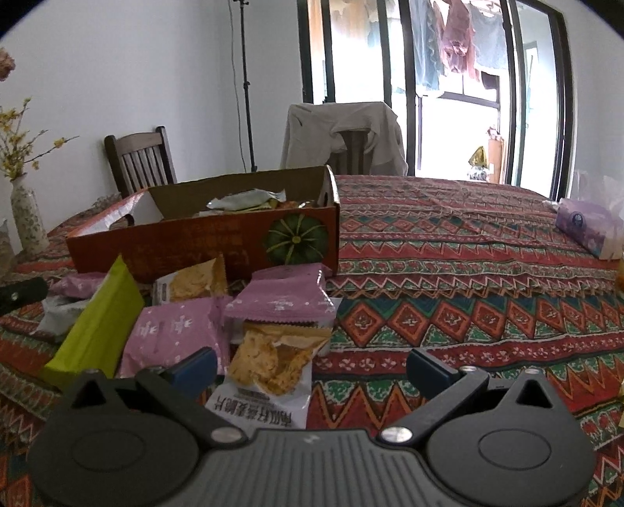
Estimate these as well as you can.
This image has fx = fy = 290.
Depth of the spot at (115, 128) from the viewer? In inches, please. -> 30.7 in
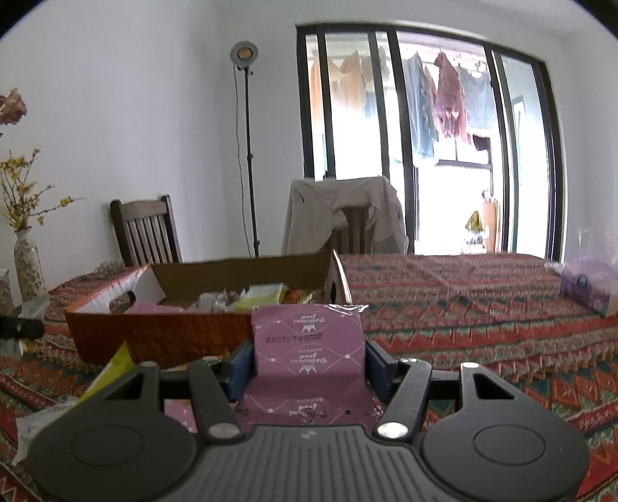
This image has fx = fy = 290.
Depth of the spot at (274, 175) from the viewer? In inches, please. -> 74.4 in
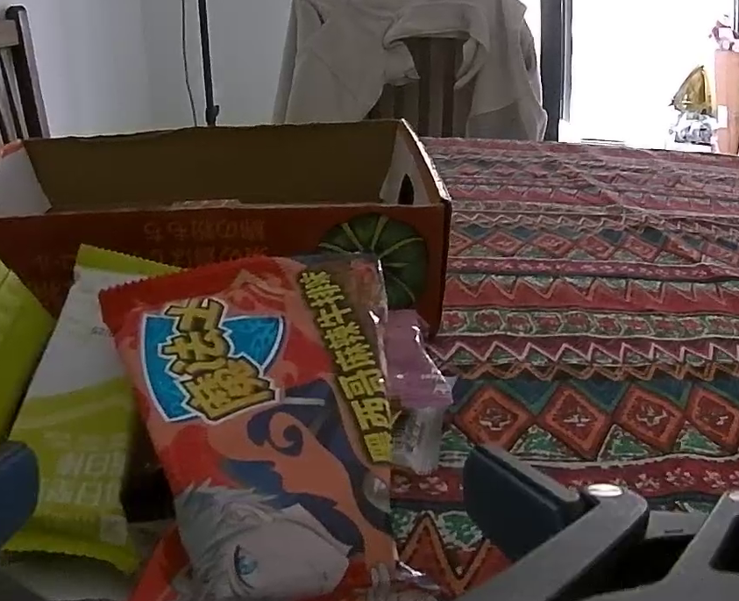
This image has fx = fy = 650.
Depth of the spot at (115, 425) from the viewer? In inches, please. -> 7.6 in
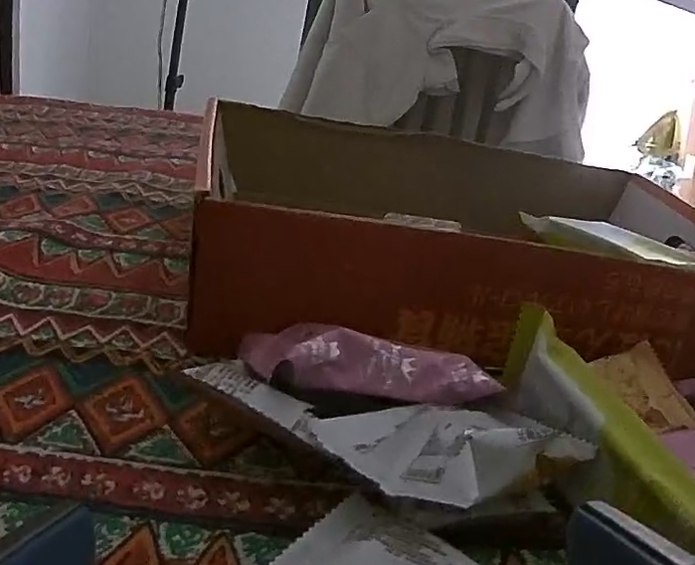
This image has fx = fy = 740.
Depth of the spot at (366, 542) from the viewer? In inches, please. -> 7.5 in
